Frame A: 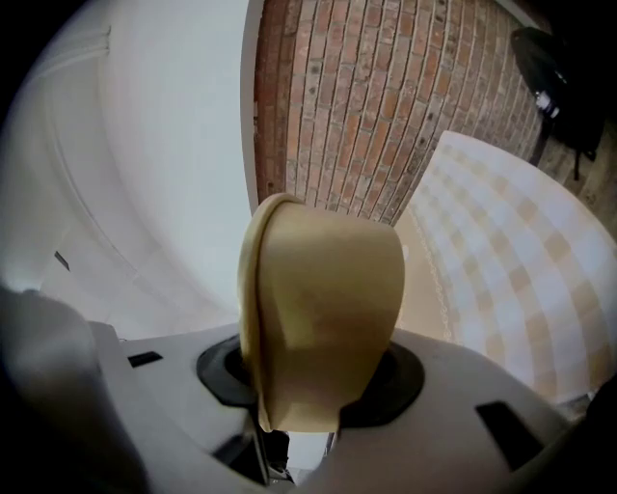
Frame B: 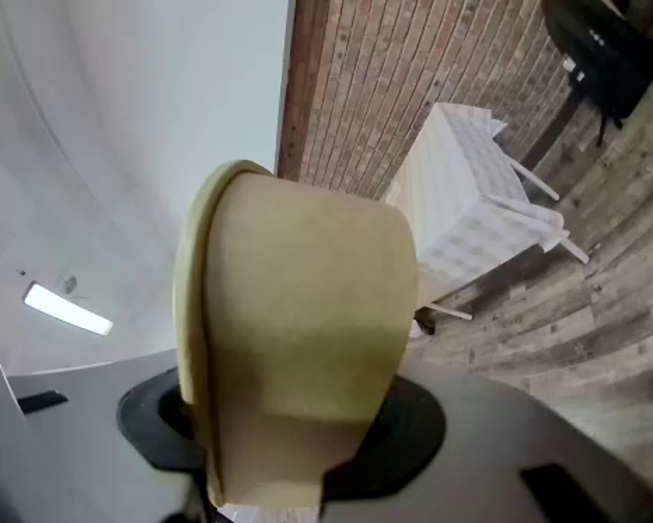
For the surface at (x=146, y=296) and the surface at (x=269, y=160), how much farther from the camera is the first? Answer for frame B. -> 51.5 in.
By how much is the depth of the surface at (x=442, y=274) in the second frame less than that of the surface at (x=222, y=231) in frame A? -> 8.3 in.
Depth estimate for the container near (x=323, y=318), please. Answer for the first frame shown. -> 2.3 in.
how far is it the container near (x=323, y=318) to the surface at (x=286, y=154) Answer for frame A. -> 29.1 in.
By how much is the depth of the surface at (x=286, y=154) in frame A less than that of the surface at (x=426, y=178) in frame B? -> 3.8 in.
